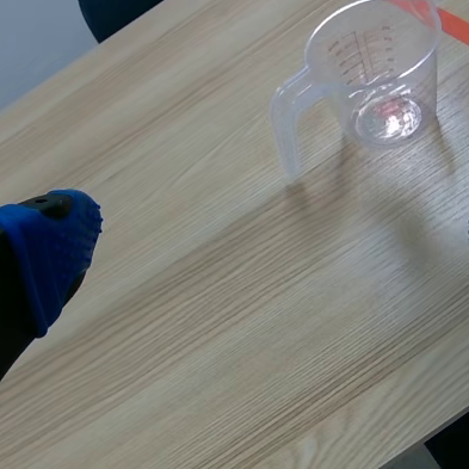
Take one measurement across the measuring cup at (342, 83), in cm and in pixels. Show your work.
Physical size ≈ 11.6 cm
Opposite edges: (270, 109), (435, 52)
Size in pixels = √((435 − 270)² + (109 − 52)²) = 175 px
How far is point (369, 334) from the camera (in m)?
0.298
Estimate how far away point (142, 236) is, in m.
0.415
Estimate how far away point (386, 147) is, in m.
0.372
